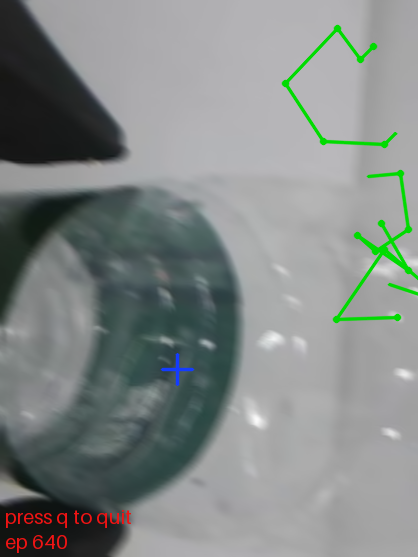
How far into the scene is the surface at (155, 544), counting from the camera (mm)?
237 mm
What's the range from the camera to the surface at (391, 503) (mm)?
363 mm
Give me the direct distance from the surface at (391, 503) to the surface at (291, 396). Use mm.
107 mm
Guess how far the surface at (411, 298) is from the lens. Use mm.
368 mm
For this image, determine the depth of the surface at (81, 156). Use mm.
116 mm
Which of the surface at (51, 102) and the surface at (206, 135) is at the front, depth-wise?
the surface at (51, 102)
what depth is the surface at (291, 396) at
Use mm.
319 mm
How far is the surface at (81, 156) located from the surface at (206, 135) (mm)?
153 mm
